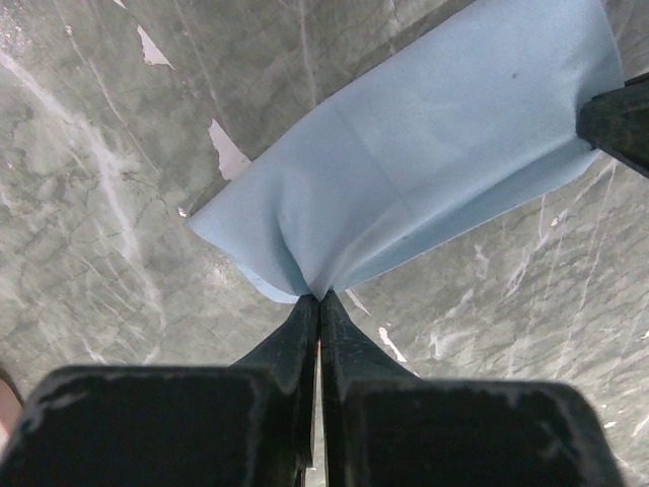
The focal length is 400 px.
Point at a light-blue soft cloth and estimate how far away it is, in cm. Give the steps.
Location: (453, 132)
Edges: (246, 273), (612, 32)
Span in pixels = √((612 − 246)² + (273 − 32)²) = 438 px
Real span ≈ 13.7 cm
Distance from the camera = focal length × real span ÷ span in pixels = 400 × 13.7 ÷ 438 = 12.5 cm
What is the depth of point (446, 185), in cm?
13.0
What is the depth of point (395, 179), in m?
0.128
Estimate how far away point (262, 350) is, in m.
0.088
